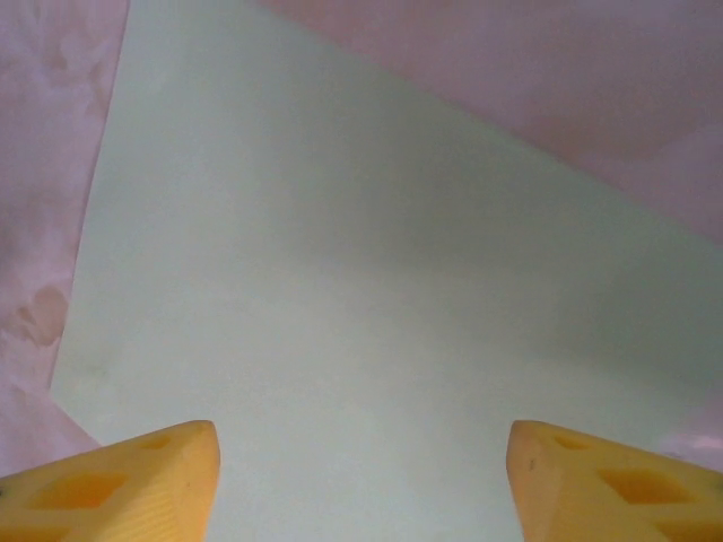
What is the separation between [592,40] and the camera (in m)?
0.10

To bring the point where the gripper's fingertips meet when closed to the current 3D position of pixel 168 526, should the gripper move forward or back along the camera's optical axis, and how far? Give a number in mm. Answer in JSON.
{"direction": "back", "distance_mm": 22}

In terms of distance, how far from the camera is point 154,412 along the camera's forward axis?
0.18 m

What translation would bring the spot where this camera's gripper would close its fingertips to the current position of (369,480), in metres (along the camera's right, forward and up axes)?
(0.002, 0.052, -0.032)

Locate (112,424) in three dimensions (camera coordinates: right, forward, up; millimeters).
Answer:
(-111, 196, -66)

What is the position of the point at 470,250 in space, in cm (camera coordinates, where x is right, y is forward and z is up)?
(2.8, 11.5, 0.7)

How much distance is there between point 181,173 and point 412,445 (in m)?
0.12

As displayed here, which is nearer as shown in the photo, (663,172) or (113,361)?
(663,172)

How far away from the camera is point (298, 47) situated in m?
0.12

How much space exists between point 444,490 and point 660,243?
91 millimetres

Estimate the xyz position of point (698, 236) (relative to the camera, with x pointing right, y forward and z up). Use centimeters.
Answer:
(7.3, 9.5, 0.8)

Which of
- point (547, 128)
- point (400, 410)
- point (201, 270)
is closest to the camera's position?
point (547, 128)

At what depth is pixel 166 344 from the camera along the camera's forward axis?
17.1 cm

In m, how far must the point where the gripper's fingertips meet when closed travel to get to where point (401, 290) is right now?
0.05

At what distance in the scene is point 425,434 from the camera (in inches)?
5.23

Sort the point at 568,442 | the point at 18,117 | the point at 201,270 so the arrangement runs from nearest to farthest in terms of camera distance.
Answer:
the point at 568,442 < the point at 201,270 < the point at 18,117

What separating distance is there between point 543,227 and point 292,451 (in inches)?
4.40

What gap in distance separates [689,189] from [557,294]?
0.04m

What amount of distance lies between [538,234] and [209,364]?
121 mm

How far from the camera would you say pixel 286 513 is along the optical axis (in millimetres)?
164

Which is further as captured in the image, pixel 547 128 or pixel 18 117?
pixel 18 117

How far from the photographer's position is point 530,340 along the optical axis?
0.11m

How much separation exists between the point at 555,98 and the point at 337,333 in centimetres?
8.6

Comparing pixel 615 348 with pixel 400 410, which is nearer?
pixel 615 348

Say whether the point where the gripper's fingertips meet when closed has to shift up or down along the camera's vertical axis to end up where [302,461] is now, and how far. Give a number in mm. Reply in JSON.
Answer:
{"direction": "down", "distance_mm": 30}

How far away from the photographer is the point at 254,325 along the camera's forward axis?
150mm

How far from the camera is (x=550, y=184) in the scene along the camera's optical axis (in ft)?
0.34
